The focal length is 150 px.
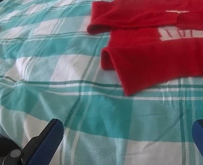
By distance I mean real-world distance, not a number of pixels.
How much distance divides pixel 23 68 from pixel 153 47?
0.310 meters

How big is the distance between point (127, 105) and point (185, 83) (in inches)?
4.14

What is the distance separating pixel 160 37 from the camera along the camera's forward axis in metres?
0.311

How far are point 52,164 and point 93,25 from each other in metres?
0.316

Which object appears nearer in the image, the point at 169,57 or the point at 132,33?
the point at 169,57

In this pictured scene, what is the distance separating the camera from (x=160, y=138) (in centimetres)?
19.0

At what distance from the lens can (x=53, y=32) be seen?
1.390 ft

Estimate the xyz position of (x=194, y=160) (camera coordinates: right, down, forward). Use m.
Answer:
(0.119, 0.107, 0.158)

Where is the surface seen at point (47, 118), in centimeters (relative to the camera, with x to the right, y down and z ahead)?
(-8.9, 5.8, 23.8)

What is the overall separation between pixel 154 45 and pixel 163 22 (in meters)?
0.117

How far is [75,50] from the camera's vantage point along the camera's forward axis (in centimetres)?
34.8

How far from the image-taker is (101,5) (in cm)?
40.0

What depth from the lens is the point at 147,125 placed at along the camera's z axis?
205 mm

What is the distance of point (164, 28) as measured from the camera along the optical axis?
32.6cm

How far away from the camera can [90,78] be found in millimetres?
282

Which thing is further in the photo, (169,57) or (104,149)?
(169,57)

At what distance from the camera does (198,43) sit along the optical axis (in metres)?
0.242

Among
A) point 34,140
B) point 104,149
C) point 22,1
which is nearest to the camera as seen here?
point 34,140

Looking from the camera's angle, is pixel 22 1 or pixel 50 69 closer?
pixel 50 69

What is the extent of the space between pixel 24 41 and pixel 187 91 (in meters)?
0.466

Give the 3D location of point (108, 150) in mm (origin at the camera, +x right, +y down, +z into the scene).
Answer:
(7, 92, 195)

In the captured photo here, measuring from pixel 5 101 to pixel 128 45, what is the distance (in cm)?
27.8

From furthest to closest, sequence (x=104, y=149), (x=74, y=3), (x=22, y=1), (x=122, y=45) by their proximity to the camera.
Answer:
1. (x=22, y=1)
2. (x=74, y=3)
3. (x=122, y=45)
4. (x=104, y=149)
